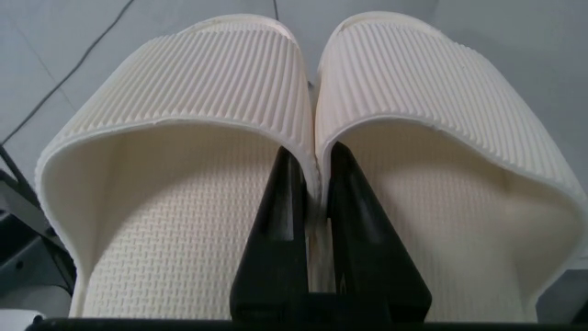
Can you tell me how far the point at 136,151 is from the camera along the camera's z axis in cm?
14.7

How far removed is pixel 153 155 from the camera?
0.498 ft

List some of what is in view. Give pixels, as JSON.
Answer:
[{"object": "cream ribbed foam slippers", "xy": [184, 101]}]
